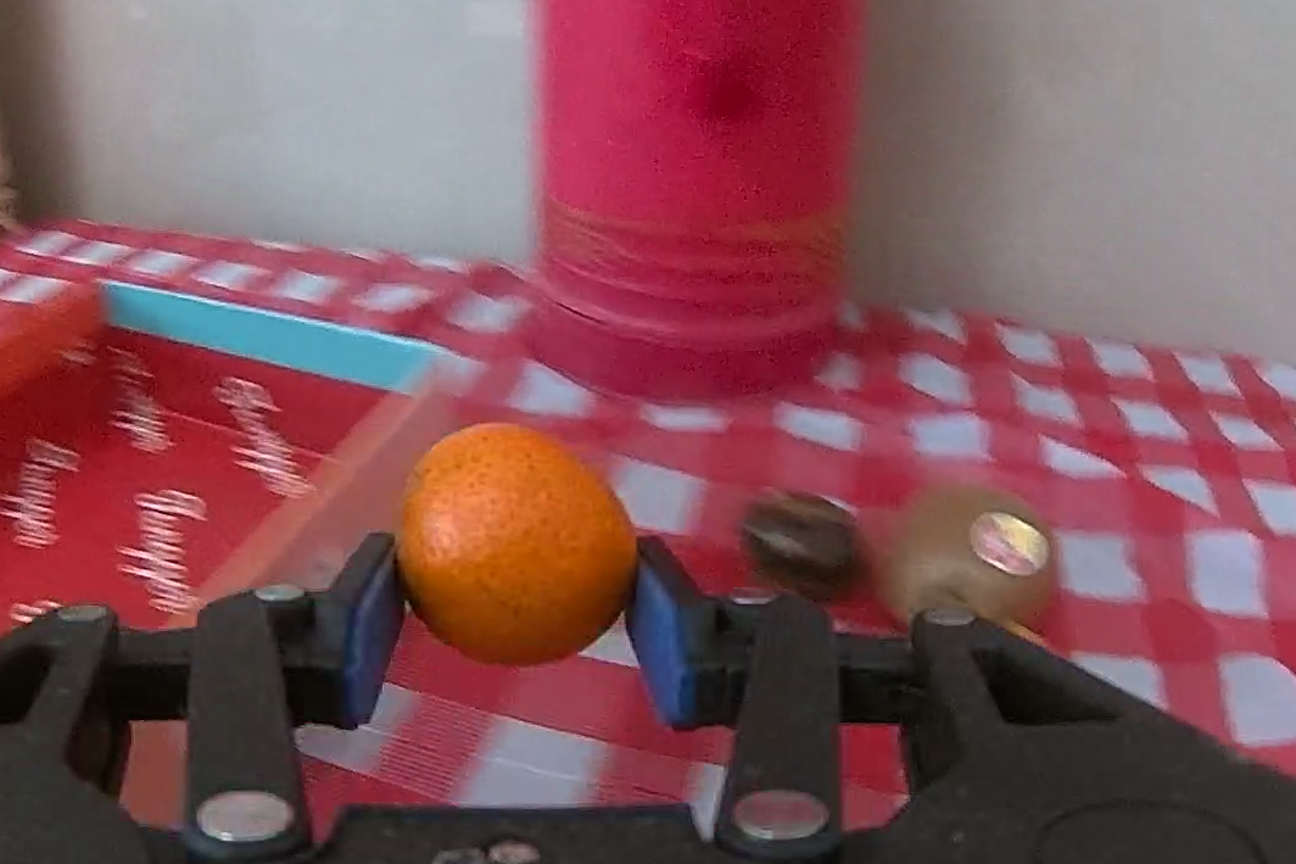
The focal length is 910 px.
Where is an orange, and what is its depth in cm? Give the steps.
Position in the image: (514, 540)
Edges: (399, 528), (633, 563)
Span in the image = √((633 − 399)² + (563 − 528)²) = 237 px
Actual span ≈ 3.3 cm
Depth = focal length × actual span / span in the image = 910 × 3.3 / 237 = 12.7 cm
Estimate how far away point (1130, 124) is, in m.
0.39
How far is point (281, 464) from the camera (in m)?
0.34
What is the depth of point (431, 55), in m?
0.51
